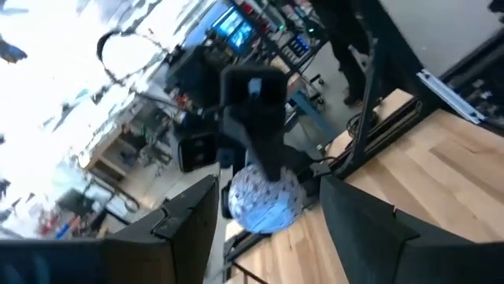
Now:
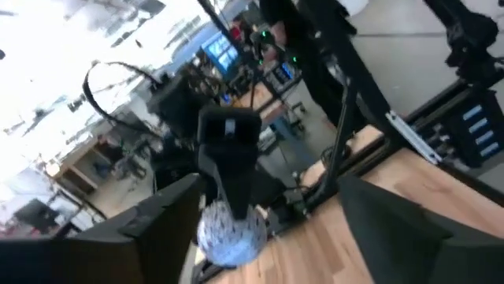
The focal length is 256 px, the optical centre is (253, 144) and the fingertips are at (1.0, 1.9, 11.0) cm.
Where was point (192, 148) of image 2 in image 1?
[216, 117]
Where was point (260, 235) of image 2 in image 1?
[296, 197]
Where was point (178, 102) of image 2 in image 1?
[195, 70]
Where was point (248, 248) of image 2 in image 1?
[284, 211]
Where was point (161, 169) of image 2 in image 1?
[186, 139]
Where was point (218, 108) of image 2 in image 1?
[241, 66]
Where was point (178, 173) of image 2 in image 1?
[204, 141]
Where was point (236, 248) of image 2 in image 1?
[271, 211]
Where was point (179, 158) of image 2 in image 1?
[204, 127]
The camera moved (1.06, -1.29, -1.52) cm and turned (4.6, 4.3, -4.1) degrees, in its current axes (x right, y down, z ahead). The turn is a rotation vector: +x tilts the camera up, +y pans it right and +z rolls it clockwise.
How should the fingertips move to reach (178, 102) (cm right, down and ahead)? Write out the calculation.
Match in image 1: (195, 70)
Lens distortion: small, but the point shifts too little to triangulate reliably
Depth ≈ 31.7 cm
Right of the camera ≈ -9.4 cm
Down from the camera ≈ -5.1 cm
Offset = (right, down, depth) - fingertips = (-9.4, -5.1, 31.7) - (1.0, 1.9, 11.0) = (-10.4, -7.0, 20.7) cm
Would the fingertips close on that exact spot? no
